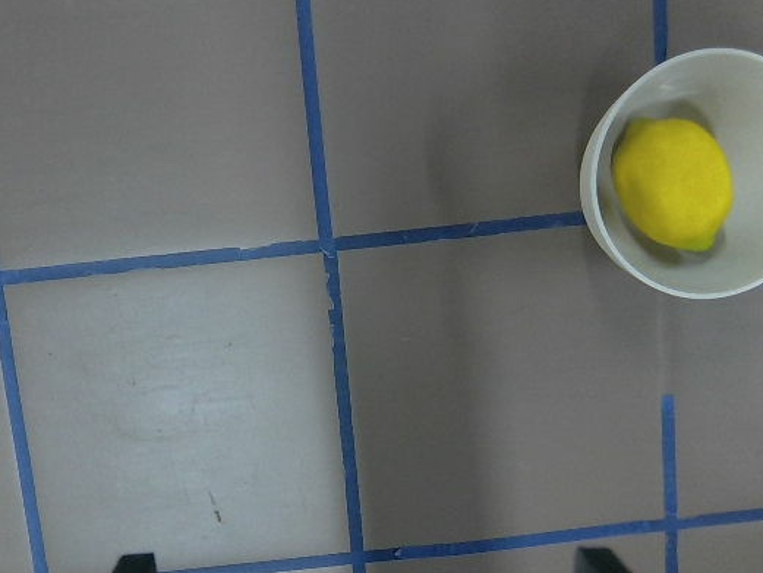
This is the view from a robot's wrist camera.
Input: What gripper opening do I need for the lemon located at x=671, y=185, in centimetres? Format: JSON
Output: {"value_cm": 7.6}
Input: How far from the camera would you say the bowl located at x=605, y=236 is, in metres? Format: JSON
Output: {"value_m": 0.445}
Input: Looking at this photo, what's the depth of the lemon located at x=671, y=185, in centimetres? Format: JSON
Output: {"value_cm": 45.4}
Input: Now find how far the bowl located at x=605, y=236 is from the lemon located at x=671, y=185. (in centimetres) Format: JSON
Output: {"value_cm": 6.1}
